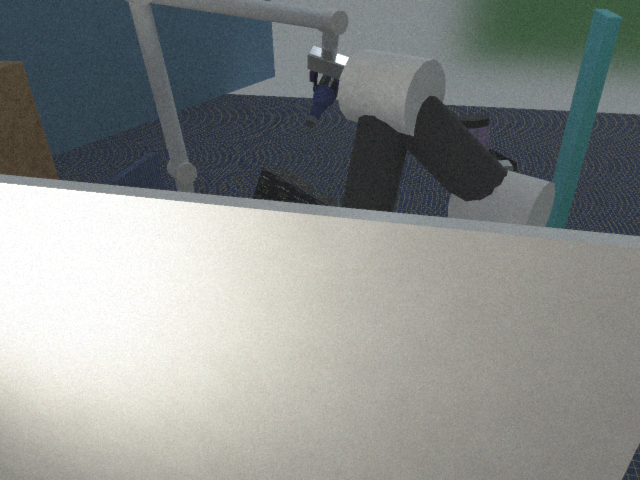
the surface at (x=325, y=82) vs the surface at (x=525, y=373) depth delta = 0.9m
viewer distance to the surface at (x=325, y=37) = 1.2m
direct distance the surface at (x=343, y=135)–the surface at (x=449, y=143) = 3.9m
farther one between the surface at (x=348, y=103) and the surface at (x=343, y=135) = The surface at (x=343, y=135)
distance from camera to the surface at (x=449, y=143) = 0.7m
